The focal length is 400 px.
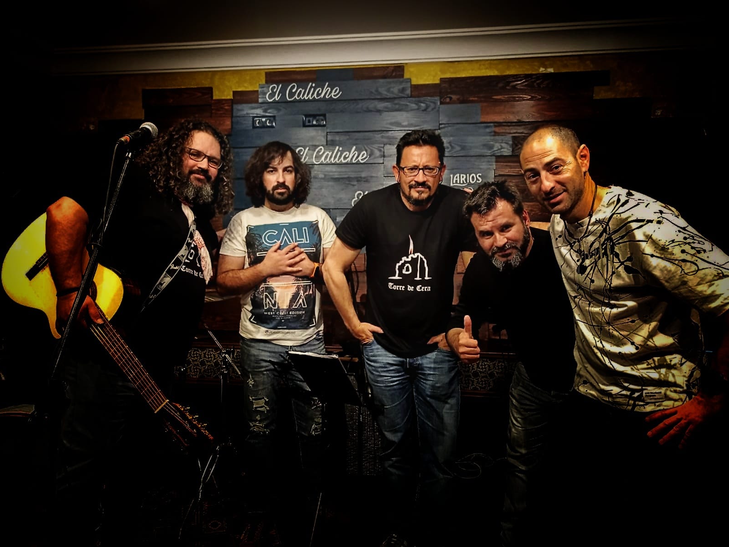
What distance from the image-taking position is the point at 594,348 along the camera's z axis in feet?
6.65

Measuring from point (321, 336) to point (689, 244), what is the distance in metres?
2.06

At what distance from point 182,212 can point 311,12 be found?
156cm

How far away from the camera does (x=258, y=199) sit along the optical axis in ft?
9.30

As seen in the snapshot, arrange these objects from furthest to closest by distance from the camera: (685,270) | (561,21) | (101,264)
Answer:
(561,21)
(101,264)
(685,270)

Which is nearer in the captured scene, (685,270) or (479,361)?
(685,270)

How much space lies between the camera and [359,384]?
218 cm

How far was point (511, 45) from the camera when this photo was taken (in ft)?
8.86

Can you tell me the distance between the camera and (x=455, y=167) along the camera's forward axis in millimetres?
2715

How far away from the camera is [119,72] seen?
120 inches

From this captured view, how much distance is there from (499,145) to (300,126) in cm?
140

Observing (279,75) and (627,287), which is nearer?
(627,287)

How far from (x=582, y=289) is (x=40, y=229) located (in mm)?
2956

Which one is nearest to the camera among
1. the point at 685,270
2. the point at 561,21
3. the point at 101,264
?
the point at 685,270

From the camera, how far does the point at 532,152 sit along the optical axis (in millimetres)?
2275

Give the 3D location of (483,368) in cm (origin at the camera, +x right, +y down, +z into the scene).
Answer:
(79, 63, 266)

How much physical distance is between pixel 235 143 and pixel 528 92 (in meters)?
2.06

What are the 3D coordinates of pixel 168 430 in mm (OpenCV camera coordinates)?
(-1072, 860, 2190)

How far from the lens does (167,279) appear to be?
2426 millimetres

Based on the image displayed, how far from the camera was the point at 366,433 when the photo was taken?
2.66m

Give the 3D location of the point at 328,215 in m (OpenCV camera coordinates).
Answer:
(-0.25, -0.41, 2.81)

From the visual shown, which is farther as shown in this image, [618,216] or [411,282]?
[411,282]

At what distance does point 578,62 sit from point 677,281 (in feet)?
5.65
